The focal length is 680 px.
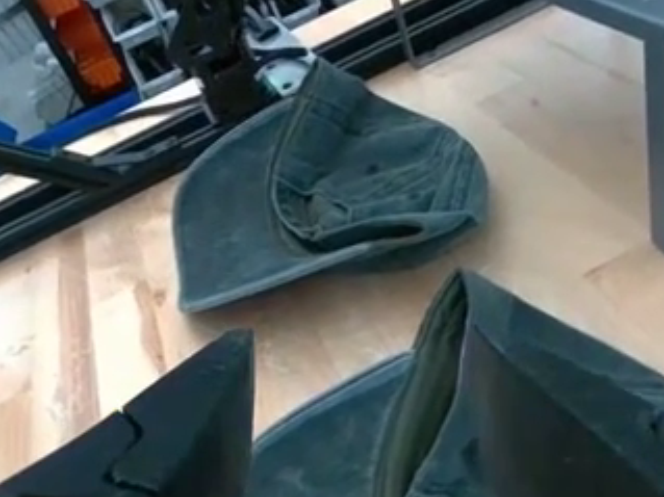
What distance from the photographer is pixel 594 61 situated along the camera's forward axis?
52.4 centimetres

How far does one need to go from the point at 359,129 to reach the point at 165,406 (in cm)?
45.1

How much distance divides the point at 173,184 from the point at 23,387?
21.9cm

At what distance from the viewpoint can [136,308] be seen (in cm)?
47.1

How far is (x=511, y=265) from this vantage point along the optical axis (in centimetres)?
39.3

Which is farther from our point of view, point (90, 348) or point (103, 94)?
point (103, 94)

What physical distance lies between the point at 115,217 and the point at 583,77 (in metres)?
0.398

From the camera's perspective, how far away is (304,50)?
0.634 m

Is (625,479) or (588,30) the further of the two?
(588,30)

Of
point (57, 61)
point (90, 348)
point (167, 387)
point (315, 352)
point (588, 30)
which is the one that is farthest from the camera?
point (57, 61)

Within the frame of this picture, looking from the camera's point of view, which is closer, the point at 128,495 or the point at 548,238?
the point at 128,495

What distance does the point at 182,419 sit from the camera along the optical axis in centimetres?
7.0

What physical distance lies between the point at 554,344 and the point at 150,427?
276 mm

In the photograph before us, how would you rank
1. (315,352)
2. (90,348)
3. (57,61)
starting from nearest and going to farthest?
(315,352), (90,348), (57,61)

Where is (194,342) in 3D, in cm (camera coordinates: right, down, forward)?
(-8.9, 6.0, 42.6)

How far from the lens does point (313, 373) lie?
0.378 meters

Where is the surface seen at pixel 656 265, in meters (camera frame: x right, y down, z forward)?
(0.170, 0.009, 0.361)

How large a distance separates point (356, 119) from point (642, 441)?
0.457 meters

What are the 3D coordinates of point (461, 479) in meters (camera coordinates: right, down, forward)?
(0.053, 0.096, 0.283)

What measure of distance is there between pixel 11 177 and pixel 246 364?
66.7cm

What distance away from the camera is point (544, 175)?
44.1 cm

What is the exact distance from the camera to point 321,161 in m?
0.494

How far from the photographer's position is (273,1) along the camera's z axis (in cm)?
221.6
